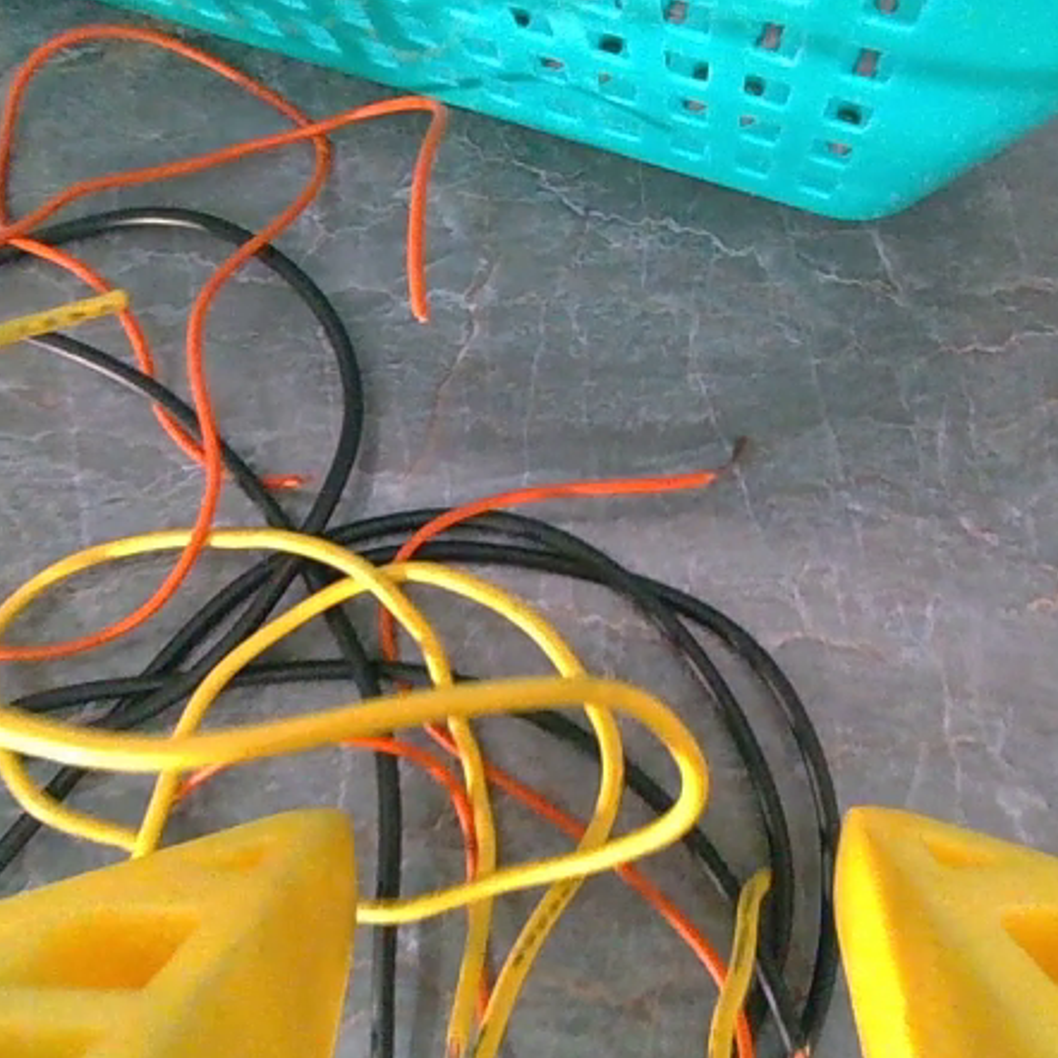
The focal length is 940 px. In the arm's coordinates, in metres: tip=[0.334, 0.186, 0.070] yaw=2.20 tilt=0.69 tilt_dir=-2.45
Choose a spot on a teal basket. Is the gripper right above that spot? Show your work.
Teal basket: pixel (827, 75)
Where the gripper would land: (606, 827)
Error right in the image ≈ 0.027 m
Error up in the image ≈ 0.087 m
Image right, in the arm's axes = (cos(yaw), sin(yaw)) = (cos(2.20), sin(2.20)) = (-0.589, 0.808)
Image up, in the arm's axes = (-sin(yaw), cos(yaw)) = (-0.808, -0.589)
Move = error right × image right + error up × image up = 0.027 × (-0.589, 0.808) + 0.087 × (-0.808, -0.589) = (-0.086, -0.029) m
Goal = tip + move = (0.334, 0.186) + (-0.086, -0.029) = (0.248, 0.157) m
Distance to move = √((-0.086)² + (-0.029)²) = 0.091 m
Lined up (within 0.02 m)? 0.091 ≥ 0.02, so no
